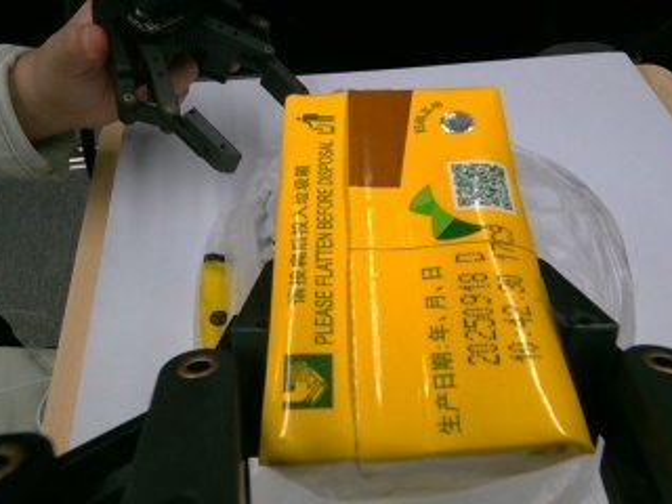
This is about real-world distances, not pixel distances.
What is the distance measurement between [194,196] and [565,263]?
281mm

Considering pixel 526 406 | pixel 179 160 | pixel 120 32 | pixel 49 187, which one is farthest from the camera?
pixel 49 187

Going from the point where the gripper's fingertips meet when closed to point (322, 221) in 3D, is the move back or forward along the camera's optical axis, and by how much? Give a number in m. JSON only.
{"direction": "back", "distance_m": 0.027}

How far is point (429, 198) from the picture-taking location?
0.279 feet

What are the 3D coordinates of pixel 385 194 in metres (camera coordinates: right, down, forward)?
(0.009, -0.011, 0.086)

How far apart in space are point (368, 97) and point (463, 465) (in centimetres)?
7.4

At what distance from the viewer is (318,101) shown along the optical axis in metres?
0.10

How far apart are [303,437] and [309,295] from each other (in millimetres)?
23

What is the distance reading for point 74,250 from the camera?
1.18 m

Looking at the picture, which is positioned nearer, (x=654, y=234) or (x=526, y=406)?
(x=526, y=406)

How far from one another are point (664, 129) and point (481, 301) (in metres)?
0.45

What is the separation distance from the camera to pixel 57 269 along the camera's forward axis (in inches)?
45.29

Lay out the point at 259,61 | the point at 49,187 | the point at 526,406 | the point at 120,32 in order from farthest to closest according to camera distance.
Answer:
1. the point at 49,187
2. the point at 259,61
3. the point at 120,32
4. the point at 526,406

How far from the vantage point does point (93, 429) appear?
0.28 metres

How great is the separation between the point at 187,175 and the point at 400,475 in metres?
0.35

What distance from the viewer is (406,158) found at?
90mm

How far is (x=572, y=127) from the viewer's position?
0.41 meters

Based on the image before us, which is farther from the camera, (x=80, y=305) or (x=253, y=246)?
(x=80, y=305)

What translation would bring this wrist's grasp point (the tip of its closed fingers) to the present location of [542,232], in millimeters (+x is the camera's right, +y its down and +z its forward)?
(120, -22, 178)

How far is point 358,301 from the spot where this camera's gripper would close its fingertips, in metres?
0.04

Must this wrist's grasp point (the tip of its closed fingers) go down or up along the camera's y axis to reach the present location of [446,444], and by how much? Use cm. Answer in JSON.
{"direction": "down", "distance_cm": 1.9}

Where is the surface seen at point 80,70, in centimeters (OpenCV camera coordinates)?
(-16.1, -11.5, 29.7)

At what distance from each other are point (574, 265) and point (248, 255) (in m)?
0.20

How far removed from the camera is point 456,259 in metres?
0.08

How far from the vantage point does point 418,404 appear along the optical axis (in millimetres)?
67

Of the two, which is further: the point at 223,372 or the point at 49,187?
the point at 49,187

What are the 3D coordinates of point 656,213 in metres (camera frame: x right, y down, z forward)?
(0.259, -0.031, 0.353)
